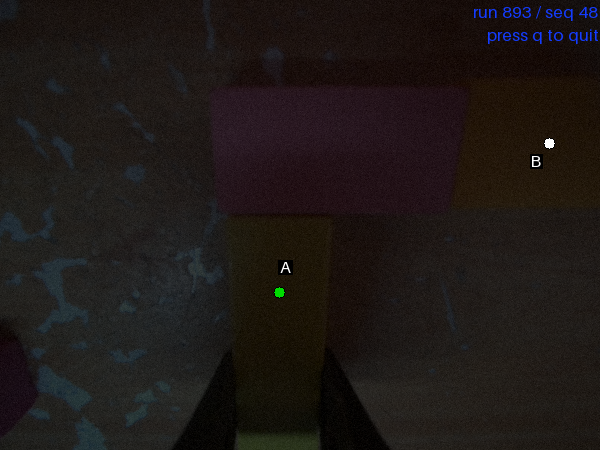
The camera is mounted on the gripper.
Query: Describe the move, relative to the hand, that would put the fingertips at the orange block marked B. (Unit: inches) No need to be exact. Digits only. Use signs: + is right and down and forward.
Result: 3, -3, 0
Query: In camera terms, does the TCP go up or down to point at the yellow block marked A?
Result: up
